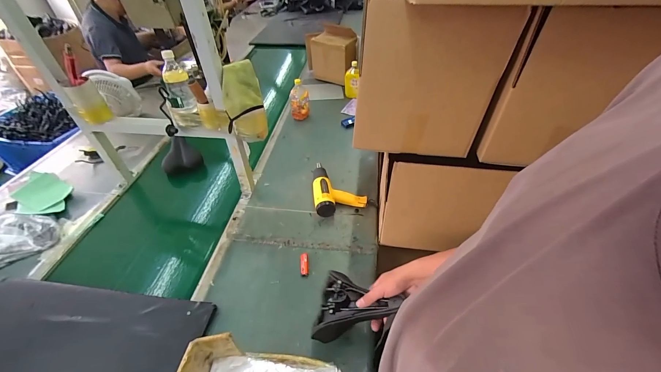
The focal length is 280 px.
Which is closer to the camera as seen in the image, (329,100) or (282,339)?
(282,339)

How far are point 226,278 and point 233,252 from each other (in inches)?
3.74

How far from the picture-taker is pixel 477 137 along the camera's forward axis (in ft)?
2.316

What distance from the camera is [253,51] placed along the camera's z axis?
239.9 cm

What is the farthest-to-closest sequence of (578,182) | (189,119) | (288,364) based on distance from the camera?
(189,119) > (288,364) > (578,182)

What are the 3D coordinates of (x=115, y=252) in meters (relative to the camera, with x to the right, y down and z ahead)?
(-0.948, 0.294, 1.248)

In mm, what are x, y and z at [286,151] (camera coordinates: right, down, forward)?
(-200, -154, 1275)

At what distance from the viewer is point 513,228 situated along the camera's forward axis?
24.7cm

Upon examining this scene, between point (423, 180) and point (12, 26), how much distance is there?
1205 millimetres

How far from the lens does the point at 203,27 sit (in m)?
0.747

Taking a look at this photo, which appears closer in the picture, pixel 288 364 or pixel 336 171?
pixel 288 364

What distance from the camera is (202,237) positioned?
1.448 metres

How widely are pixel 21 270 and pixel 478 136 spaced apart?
1.458 m

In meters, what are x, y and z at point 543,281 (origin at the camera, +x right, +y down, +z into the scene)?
(0.141, 0.063, 0.187)

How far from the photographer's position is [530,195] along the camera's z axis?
26.2 cm

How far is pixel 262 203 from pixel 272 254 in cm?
23.1

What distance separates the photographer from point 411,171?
28.87 inches

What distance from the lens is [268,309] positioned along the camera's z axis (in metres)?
0.796

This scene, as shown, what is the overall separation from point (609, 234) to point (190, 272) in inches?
61.02

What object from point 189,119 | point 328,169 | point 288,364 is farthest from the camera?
point 328,169

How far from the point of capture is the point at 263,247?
94.7cm

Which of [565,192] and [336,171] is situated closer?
[565,192]

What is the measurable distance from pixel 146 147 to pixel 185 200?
0.983 feet
